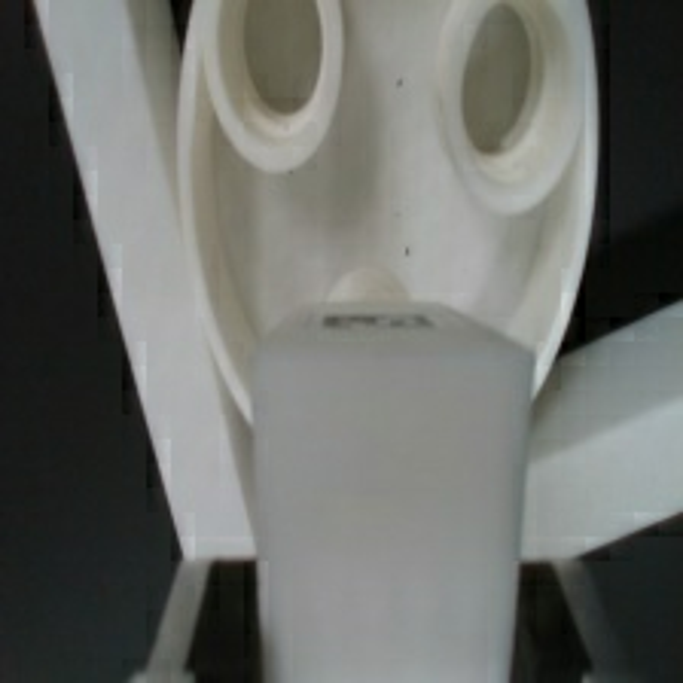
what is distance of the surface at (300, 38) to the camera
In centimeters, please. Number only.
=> 13.2
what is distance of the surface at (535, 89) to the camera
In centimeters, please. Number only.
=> 13.2
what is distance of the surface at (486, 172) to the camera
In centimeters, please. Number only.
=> 12.4
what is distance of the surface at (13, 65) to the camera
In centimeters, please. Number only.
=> 14.2
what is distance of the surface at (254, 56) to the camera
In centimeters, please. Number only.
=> 13.3
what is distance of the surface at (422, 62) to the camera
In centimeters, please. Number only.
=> 13.4
